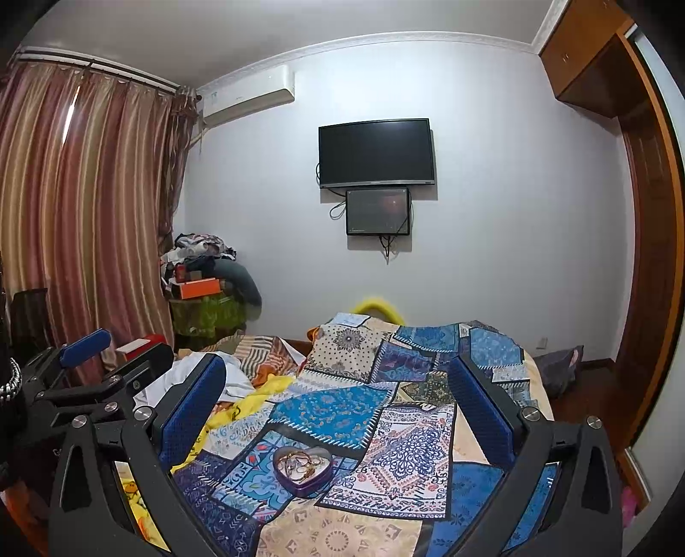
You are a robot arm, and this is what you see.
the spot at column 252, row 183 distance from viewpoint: 1.88 meters.
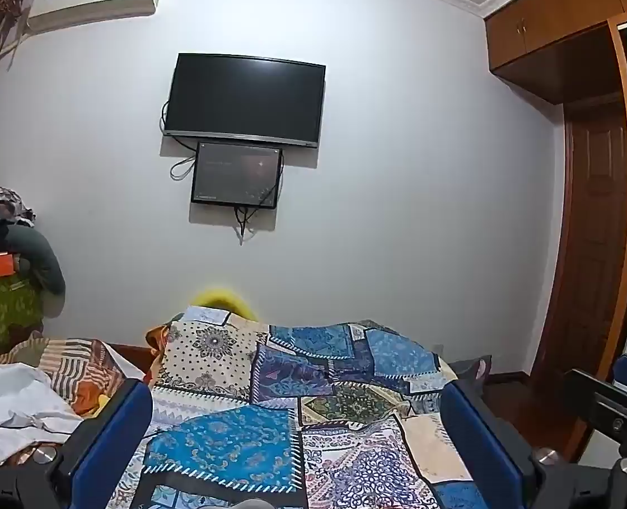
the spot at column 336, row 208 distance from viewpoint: 1.71 meters.
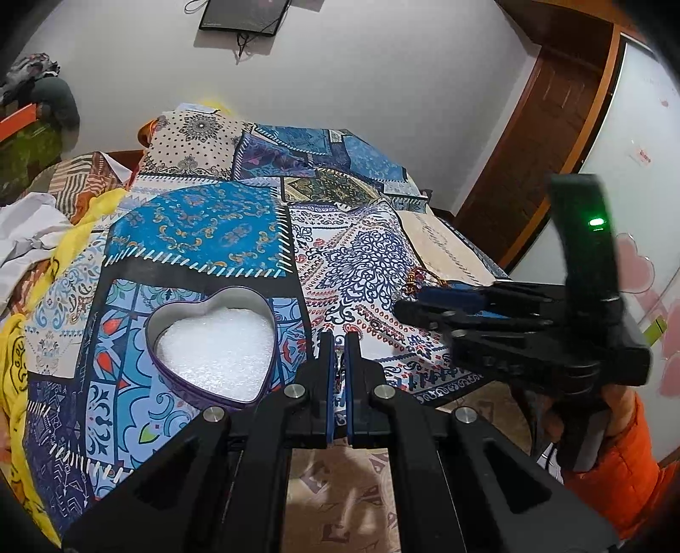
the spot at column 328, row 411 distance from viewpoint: 0.07 meters.
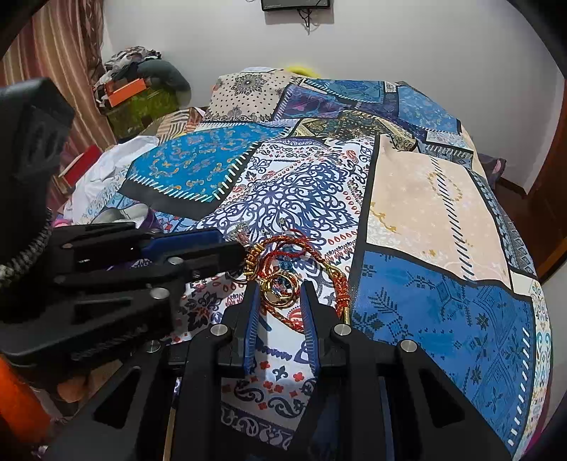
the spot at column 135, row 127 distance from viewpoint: 1.23 meters.
